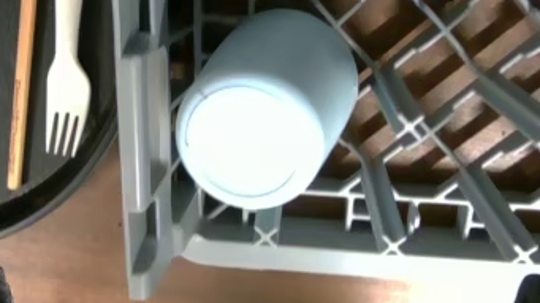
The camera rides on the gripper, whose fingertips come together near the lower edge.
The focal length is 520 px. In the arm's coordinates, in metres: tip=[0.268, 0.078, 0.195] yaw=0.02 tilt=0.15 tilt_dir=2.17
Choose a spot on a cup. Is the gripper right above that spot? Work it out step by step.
Cup: at (268, 103)
Going straight down, the gripper lands at: (278, 130)
Offset right in the image ≈ -0.004 m
Offset up in the image ≈ 0.009 m
Image right, in the arm's axes = (cos(yaw), sin(yaw)) = (cos(0.02), sin(0.02)) = (1.000, 0.020)
Image up, in the arm's axes = (-sin(yaw), cos(yaw)) = (-0.020, 1.000)
Move = offset right × image right + offset up × image up = -0.004 × (1.000, 0.020) + 0.009 × (-0.020, 1.000) = (-0.004, 0.009) m
New position = tip + move = (0.268, 0.078) + (-0.004, 0.009) = (0.264, 0.087) m
Length of the move = √((-0.004)² + 0.009²) = 0.010 m
Lined up (within 0.02 m)? 0.010 < 0.02, so yes
